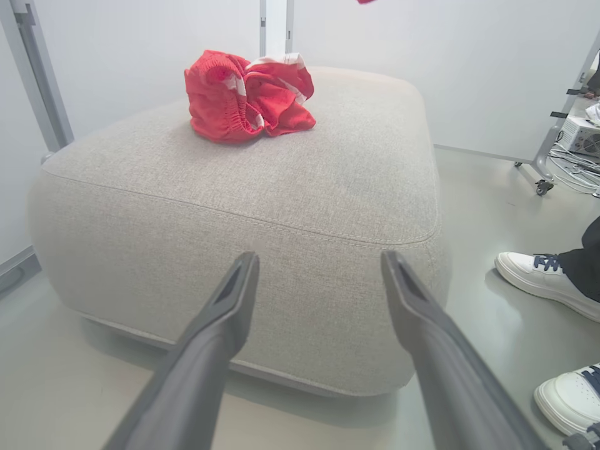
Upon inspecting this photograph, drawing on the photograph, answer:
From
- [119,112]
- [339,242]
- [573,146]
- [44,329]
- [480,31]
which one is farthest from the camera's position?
[573,146]

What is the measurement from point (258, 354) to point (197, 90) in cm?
32.6

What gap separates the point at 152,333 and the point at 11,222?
0.424m

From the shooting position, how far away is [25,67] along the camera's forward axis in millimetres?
554

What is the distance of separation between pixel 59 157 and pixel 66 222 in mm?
96

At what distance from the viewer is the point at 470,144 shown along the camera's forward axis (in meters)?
1.204

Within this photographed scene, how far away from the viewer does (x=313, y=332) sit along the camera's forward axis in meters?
0.330

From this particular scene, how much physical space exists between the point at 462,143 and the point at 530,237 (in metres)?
0.515

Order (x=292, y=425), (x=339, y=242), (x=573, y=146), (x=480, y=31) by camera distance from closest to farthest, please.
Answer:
(x=339, y=242), (x=292, y=425), (x=480, y=31), (x=573, y=146)

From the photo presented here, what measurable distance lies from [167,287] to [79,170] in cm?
17.4

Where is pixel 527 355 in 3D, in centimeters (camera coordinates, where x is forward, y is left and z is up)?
(54.9, -43.3, -25.2)

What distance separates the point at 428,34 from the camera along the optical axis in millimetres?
1037

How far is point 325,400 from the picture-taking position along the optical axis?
482 millimetres

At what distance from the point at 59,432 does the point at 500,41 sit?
1479mm

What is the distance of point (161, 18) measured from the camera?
816mm

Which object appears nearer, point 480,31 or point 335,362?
point 335,362

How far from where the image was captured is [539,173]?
3.616 ft

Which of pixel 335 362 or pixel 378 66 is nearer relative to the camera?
pixel 335 362

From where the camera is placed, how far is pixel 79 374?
498 mm

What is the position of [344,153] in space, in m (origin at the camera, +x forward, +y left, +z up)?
(0.389, -0.057, 0.092)

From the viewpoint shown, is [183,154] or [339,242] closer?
[339,242]

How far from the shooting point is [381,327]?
1.008 ft

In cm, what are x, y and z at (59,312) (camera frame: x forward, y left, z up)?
(59.1, 44.7, -16.2)
